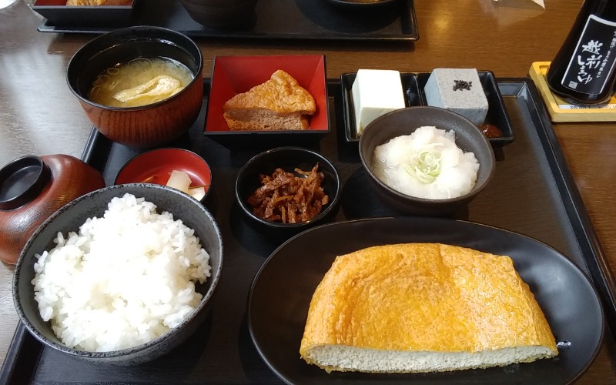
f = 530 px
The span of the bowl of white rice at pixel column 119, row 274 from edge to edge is 132mm.
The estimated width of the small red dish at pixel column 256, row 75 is 104mm.
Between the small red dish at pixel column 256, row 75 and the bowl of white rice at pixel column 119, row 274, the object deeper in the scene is the small red dish.
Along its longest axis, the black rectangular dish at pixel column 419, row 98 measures 145mm.
